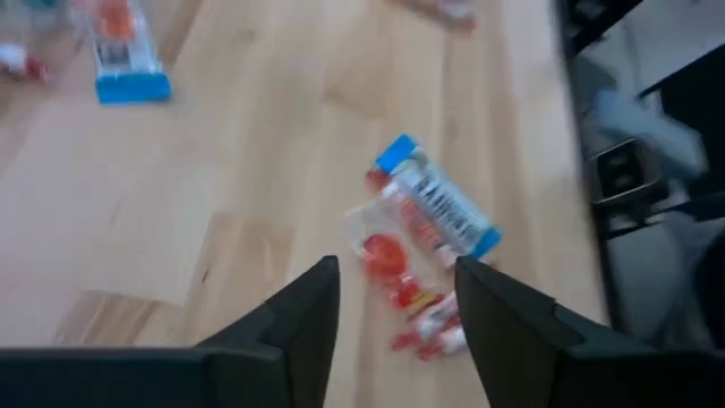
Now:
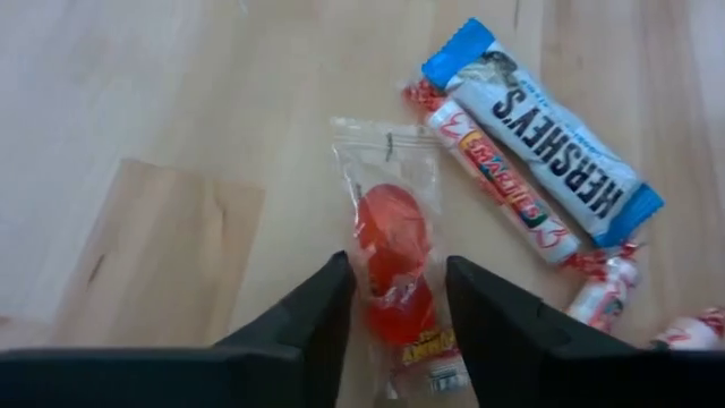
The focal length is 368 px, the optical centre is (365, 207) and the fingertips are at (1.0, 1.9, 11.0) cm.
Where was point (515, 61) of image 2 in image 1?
[427, 156]
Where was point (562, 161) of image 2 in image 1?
[451, 214]
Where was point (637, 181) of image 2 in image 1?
[488, 225]
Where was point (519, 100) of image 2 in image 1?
[430, 181]
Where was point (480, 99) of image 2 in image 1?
[409, 180]
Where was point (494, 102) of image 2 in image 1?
[416, 182]
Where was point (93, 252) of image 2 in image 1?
[202, 266]
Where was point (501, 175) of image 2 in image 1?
[419, 223]
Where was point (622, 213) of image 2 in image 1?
[481, 242]
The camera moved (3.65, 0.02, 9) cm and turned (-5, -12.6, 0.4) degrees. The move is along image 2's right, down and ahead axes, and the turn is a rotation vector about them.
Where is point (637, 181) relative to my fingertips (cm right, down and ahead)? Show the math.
Match in image 1: (488, 225)
Lens distortion: small
Corrected for the turn = (488, 225) rotated by (5, 12.6, -0.4) degrees = (587, 192)
Disparity in x = 587 - 637 = -50 px
Pixels from centre = 587 - 365 = 222 px
Depth = (focal length * move right - pixels from centre * move ahead) / disparity = (368 * 3.65 - 222 * 9) / (-50) = (1343.2 - 1998) / (-50) = -654.8 / (-50) = 13.1 cm
Right of the camera = (x - centre x) * depth / focal length = (637 - 365) * 13.1 / 368 = 9.7 cm
Down from the camera = (y - centre y) * depth / focal length = (181 - 207) * 13.1 / 368 = -0.9 cm
Offset = (right, down, depth) - fingertips = (9.7, -0.9, 13.1) - (1.0, 1.9, 11.0) = (8.7, -2.8, 2.1) cm
Between the fingers? no
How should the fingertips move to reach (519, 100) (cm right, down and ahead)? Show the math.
Match in image 1: (430, 181)
Lens distortion: small
Corrected for the turn = (430, 181) rotated by (5, 12.6, -0.4) degrees = (519, 145)
Disparity in y = 145 - 100 = 45 px
Pixels from centre = 145 - 207 = -62 px
Depth = (focal length * move down - pixels from centre * move ahead) / disparity = (368 * 0.02 - (-62) * 9) / 45 = (7.36 - (-558)) / 45 = 565.36 / 45 = 12.6 cm
Right of the camera = (x - centre x) * depth / focal length = (519 - 365) * 12.6 / 368 = 5.3 cm
Down from the camera = (y - centre y) * depth / focal length = (100 - 207) * 12.6 / 368 = -3.7 cm
Offset = (right, down, depth) - fingertips = (5.3, -3.7, 12.6) - (1.0, 1.9, 11.0) = (4.3, -5.6, 1.6) cm
Between the fingers? no
